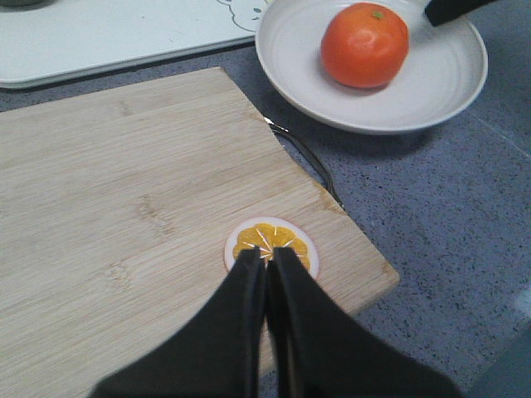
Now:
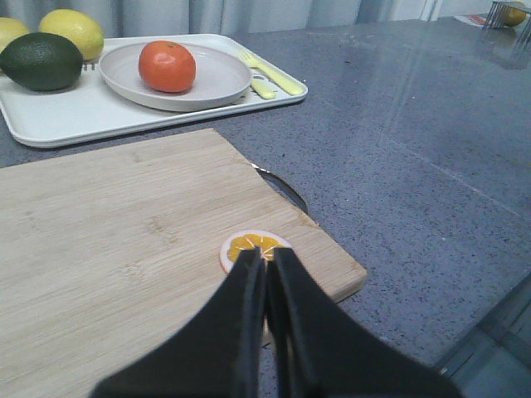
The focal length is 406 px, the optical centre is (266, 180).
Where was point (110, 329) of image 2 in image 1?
[90, 357]
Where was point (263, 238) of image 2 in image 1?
[277, 229]
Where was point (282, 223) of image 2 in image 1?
[300, 206]
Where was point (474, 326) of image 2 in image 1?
[516, 342]
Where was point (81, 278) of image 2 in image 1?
[55, 283]
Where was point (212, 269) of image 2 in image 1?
[215, 271]
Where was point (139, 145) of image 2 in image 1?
[129, 90]
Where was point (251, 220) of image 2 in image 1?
[263, 201]
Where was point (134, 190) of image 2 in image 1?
[122, 156]
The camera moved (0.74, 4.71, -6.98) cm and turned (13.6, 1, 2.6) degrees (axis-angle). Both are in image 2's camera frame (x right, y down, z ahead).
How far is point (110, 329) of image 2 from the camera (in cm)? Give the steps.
Same point in image 1: (90, 357)
Lens distortion: small
Corrected for the turn = (90, 357) rotated by (-13.6, -1, -2.6) degrees = (66, 500)
Shift in y = 500 - 329 = 171 px
Pixels from centre = 500 - 180 = 320 px
Depth = (focal length * move down - pixels from centre * move ahead) / shift = (406 * 4.71 - 320 * (-6.98)) / 171 = (1912.26 - (-2233.6)) / 171 = 4145.86 / 171 = 24.2 cm
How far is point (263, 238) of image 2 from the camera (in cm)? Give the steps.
Same point in image 1: (277, 229)
Lens distortion: small
Corrected for the turn = (277, 229) rotated by (-13.6, -1, -2.6) degrees = (275, 331)
Shift in y = 331 - 238 = 93 px
Pixels from centre = 331 - 180 = 151 px
Depth = (focal length * move down - pixels from centre * move ahead) / shift = (406 * 4.71 - 151 * (-6.98)) / 93 = (1912.26 - (-1053.98)) / 93 = 2966.24 / 93 = 31.9 cm
